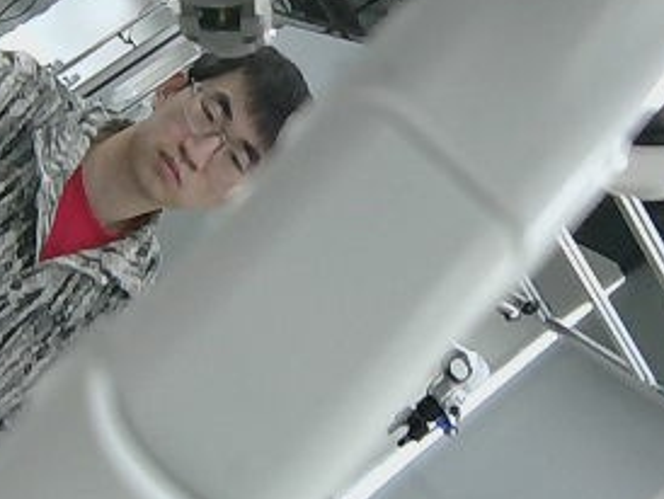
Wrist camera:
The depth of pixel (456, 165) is 3 in.
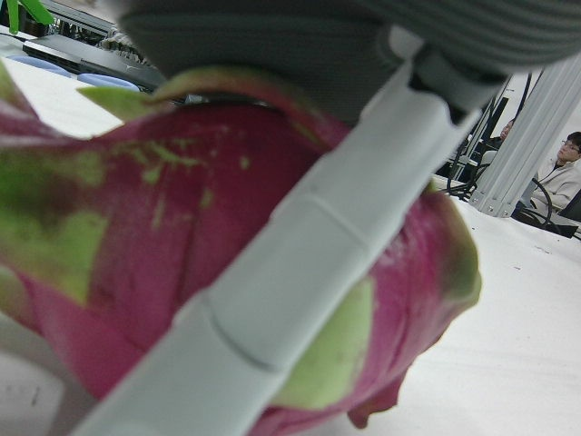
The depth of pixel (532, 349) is 11 in.
